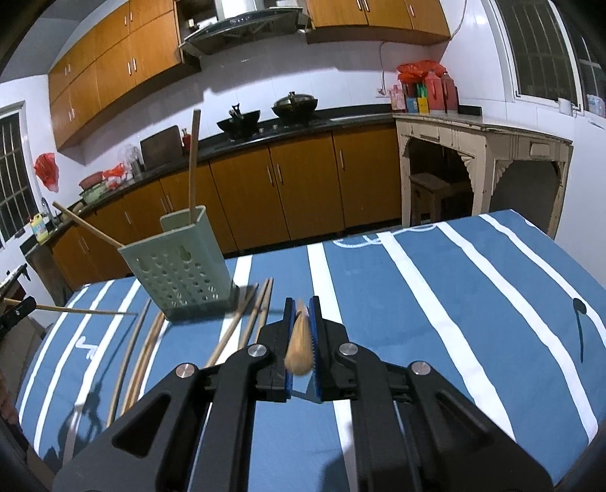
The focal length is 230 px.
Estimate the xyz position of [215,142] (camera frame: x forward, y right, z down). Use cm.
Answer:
(172.7, -73.2, -86.5)

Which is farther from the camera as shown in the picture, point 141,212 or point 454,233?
point 141,212

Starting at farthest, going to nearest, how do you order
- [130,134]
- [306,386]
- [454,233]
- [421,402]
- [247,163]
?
[130,134], [247,163], [454,233], [306,386], [421,402]

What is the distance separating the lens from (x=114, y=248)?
155.1cm

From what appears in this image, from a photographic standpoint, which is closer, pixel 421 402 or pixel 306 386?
pixel 421 402

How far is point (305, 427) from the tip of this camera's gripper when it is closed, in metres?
0.138

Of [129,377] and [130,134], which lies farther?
[130,134]

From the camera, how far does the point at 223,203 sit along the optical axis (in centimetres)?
143.8

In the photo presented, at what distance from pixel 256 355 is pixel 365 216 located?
1566 millimetres

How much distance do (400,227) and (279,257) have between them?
4.539 feet

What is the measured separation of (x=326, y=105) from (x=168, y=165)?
1299mm

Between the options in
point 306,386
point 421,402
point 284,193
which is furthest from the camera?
point 284,193

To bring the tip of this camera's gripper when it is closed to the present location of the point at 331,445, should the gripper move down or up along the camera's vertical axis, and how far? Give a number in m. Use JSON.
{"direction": "down", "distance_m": 0.139}

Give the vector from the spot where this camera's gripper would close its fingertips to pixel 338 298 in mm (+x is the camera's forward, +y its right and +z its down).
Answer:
(181, 47, 35)

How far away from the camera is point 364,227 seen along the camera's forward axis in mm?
1620

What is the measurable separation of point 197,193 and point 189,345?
1319mm

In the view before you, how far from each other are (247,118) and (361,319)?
1.479 m

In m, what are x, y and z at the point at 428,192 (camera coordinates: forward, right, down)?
(1.046, 0.637, -0.271)

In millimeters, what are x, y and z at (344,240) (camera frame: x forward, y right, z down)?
(428, 76, -10)

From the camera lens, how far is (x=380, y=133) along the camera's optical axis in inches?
49.26

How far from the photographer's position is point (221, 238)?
1.575 metres

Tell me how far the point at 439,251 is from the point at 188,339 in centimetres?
41.6

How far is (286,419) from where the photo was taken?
178 millimetres

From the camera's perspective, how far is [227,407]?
46mm

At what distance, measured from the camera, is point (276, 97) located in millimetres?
1585

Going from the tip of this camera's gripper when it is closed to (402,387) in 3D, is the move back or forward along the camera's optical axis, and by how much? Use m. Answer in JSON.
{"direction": "back", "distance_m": 0.072}

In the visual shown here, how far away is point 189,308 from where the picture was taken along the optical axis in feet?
1.023
